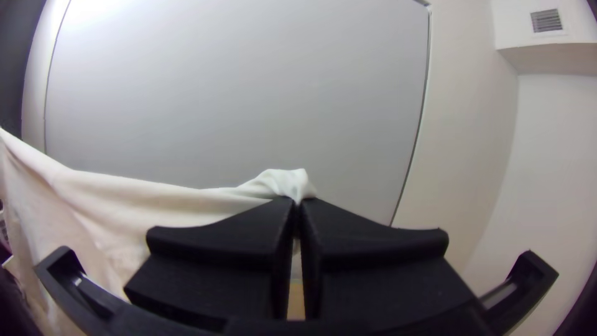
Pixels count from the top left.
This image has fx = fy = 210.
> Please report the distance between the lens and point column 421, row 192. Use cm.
68.8 centimetres
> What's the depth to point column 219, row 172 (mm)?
668 millimetres
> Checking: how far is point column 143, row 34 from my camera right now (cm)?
54.3 centimetres
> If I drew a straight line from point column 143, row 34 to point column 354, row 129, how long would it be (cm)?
83.7 centimetres
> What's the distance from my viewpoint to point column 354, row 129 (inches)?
27.5 inches
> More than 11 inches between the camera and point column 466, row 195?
yes
